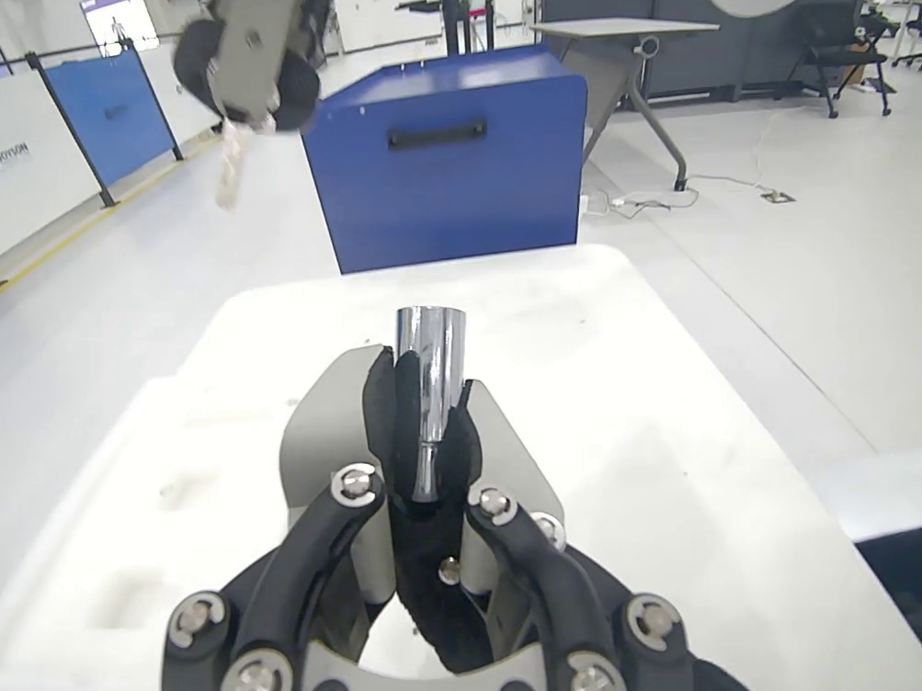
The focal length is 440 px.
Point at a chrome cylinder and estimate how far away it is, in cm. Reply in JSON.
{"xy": [425, 333], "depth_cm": 11.9}
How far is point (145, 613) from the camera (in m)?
0.274
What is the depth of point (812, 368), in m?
1.247
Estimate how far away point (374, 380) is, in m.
0.108
